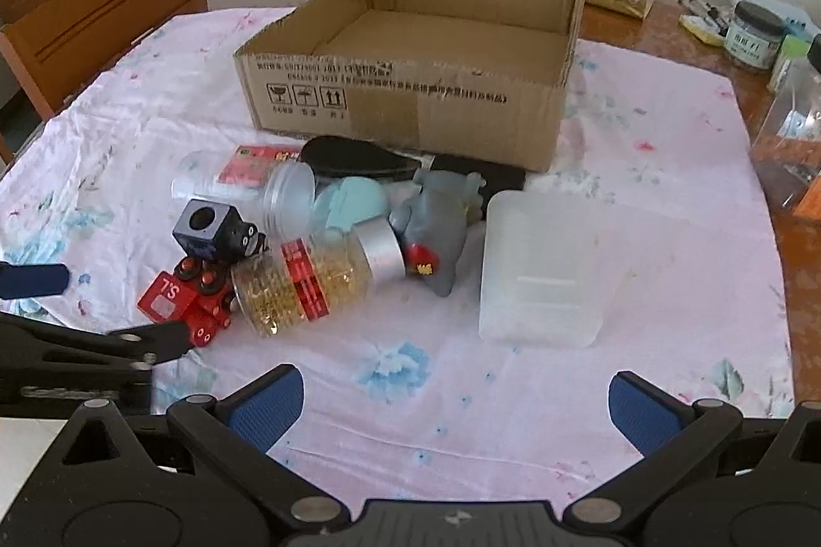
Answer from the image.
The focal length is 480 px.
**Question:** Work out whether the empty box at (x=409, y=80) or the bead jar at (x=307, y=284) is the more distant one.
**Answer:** I'd go with the empty box.

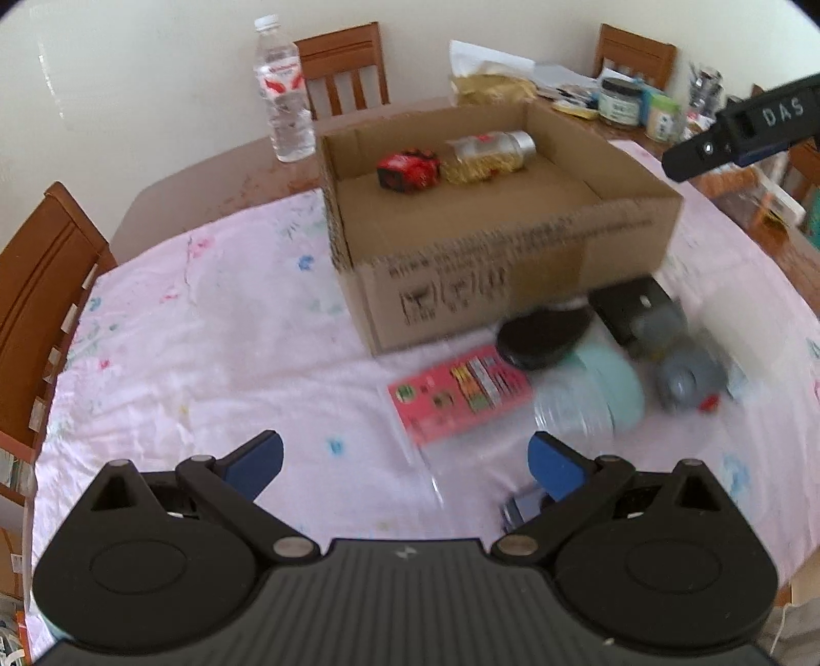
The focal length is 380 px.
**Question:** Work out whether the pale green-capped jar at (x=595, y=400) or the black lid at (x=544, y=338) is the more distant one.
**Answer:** I'd go with the black lid.

